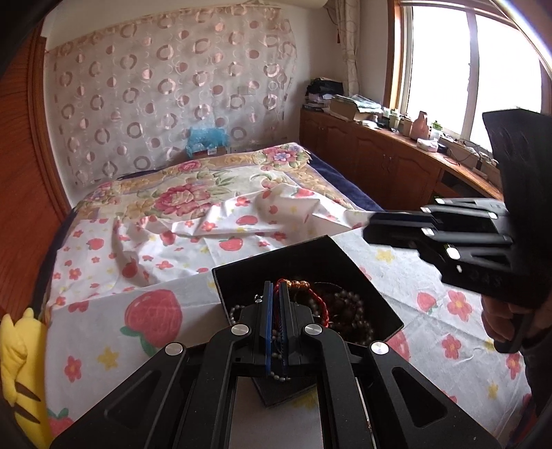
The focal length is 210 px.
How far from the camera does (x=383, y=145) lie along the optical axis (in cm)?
123.3

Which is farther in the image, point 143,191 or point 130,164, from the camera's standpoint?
point 130,164

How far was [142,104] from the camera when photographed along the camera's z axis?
124.8cm

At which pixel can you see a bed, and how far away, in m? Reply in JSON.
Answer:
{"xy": [345, 197], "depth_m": 0.945}

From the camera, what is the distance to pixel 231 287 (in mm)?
200

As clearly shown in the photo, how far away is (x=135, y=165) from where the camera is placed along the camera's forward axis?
153.5 centimetres

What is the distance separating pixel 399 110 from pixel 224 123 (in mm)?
1615

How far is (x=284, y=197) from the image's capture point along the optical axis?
776 millimetres

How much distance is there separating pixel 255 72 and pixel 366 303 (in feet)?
6.596

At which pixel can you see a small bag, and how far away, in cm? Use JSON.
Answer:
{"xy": [205, 138], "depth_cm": 167.4}

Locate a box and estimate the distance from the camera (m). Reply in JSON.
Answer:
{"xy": [276, 263], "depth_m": 0.211}

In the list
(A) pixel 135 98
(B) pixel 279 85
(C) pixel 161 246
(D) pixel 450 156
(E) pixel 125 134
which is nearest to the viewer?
(C) pixel 161 246

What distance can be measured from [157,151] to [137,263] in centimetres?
146.6

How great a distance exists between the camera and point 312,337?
73 millimetres

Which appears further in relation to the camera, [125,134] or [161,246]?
[125,134]

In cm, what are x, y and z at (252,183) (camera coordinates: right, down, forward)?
(-11.5, -25.4, 101.6)

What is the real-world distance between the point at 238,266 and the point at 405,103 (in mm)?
2096

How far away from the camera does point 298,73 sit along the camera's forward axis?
1.627 meters

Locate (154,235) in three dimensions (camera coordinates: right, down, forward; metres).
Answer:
(-0.410, 0.001, 0.639)

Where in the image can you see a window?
(466, 62)

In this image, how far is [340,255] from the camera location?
21.0cm

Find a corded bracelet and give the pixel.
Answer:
(317, 297)

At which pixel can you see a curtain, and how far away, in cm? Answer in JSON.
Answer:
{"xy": [173, 86], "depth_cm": 129.0}
